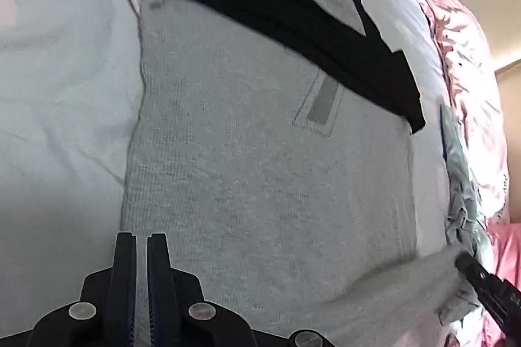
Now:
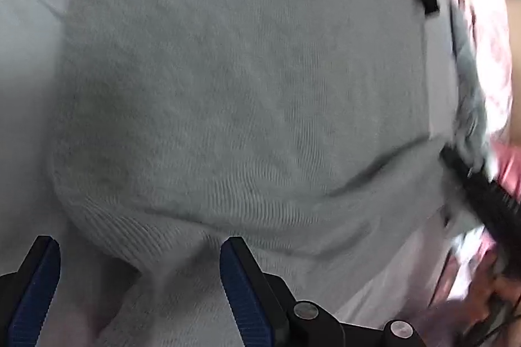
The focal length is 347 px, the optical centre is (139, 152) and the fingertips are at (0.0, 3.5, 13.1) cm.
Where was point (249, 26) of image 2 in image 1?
[254, 181]
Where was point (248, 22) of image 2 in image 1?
[254, 179]
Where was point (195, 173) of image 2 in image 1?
[214, 293]
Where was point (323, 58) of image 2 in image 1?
[313, 196]
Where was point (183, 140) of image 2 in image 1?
[205, 270]
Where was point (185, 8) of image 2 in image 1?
[208, 175]
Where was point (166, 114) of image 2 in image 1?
[194, 253]
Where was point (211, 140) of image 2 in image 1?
[225, 269]
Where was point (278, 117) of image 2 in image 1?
[275, 249]
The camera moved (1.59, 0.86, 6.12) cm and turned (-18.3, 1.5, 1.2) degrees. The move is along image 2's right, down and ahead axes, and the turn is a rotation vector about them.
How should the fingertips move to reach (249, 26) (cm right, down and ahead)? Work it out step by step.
In image 1: (254, 181)
Lens distortion: too large to triangulate
Depth by eye ≈ 15.3 cm
Right of the camera ≈ 5.3 cm
Down from the camera ≈ -6.1 cm
From the fingertips = (right, down, depth) − fingertips = (5.3, -6.1, 15.3) − (0.0, 3.5, 13.1) = (5.3, -9.6, 2.2) cm
Between the fingers? no
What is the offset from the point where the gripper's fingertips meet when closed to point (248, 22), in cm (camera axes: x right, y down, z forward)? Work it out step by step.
In image 1: (254, 179)
Lens distortion: too large to triangulate
Depth by eye ≈ 15.3 cm
Right of the camera ≈ 5.3 cm
Down from the camera ≈ -6.3 cm
From the fingertips = (right, down, depth) − fingertips = (5.3, -6.3, 15.3) − (0.0, 3.5, 13.1) = (5.3, -9.8, 2.2) cm
Between the fingers? no
